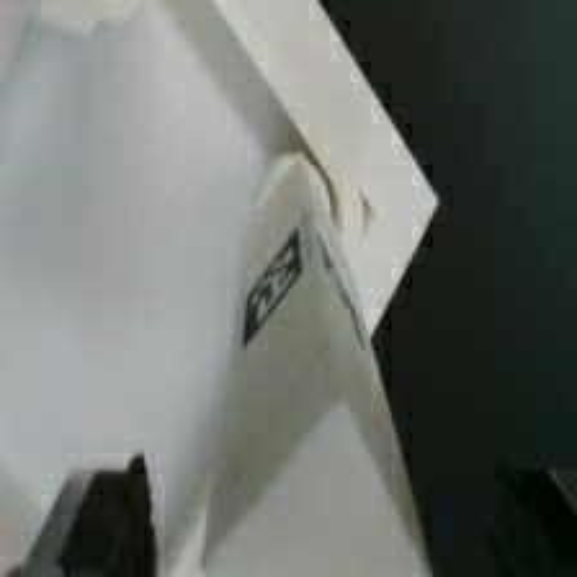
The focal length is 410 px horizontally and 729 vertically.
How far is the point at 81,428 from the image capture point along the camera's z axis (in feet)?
0.691

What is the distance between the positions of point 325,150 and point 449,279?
0.087 m

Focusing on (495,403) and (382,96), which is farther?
(495,403)

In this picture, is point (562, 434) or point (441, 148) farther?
point (562, 434)

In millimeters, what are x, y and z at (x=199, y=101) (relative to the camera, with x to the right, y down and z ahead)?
(-44, -49, 193)

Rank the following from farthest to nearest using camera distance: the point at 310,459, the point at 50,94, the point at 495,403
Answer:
the point at 495,403 → the point at 50,94 → the point at 310,459

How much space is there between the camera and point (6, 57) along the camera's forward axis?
0.184 meters

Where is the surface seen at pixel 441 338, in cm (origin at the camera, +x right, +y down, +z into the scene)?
(8.1, 1.7, 22.1)

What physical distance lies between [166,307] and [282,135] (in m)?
0.076

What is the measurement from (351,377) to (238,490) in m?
0.023

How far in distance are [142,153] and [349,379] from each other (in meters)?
0.154

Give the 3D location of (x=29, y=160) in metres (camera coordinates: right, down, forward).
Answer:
(-0.123, -0.032, 0.191)

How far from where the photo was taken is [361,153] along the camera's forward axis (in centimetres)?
17.6

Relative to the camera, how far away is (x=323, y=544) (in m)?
0.069

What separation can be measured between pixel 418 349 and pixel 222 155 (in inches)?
4.66

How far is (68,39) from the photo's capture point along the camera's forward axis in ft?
0.607

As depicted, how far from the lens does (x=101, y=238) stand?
198mm

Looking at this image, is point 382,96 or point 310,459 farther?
point 382,96

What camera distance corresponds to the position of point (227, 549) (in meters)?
0.068

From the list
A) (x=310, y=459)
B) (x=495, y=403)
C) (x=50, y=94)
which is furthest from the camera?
(x=495, y=403)

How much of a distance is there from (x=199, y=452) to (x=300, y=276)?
0.450 ft

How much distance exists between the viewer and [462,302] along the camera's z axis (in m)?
0.219

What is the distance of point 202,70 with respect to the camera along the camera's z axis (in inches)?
7.53
